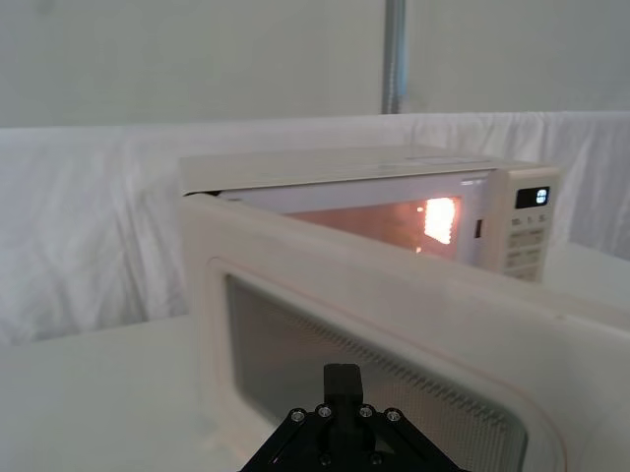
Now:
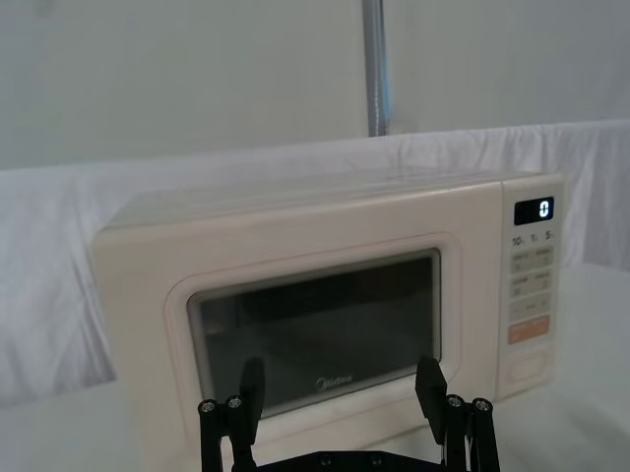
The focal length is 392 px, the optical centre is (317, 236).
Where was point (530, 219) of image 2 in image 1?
[528, 204]
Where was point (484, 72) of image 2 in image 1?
[497, 54]
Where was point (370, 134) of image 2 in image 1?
[384, 108]
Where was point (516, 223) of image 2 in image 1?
[516, 207]
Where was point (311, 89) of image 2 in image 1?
[331, 61]
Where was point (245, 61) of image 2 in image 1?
[271, 29]
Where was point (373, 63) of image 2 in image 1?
[392, 39]
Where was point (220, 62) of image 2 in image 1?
[247, 29]
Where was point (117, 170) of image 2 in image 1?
[158, 132]
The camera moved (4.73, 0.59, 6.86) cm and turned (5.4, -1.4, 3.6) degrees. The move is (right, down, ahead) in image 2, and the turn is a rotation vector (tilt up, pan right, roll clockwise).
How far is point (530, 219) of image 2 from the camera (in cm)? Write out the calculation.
Match in image 1: (528, 204)
Lens distortion: small
With the camera's turn undone = (528, 204) rotated by (-5.4, 1.4, -3.6) degrees = (538, 227)
Shift in x = 538 - 530 = 8 px, too small to triangulate
Estimated depth ≈ 38.9 cm
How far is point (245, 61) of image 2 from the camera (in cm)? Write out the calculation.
Match in image 1: (271, 29)
Lens distortion: small
With the camera's turn undone = (271, 29) rotated by (-5.4, 1.4, -3.6) degrees = (271, 77)
Shift in x = 271 - 245 = 26 px
Pixels from centre = 271 - 317 = -46 px
Depth = (focal length · move right - pixels from centre · move ahead) / shift = (392 · 4.73 - (-46) · 6.86) / 26 = (1854.16 - (-315.56)) / 26 = 2169.72 / 26 = 83.5 cm
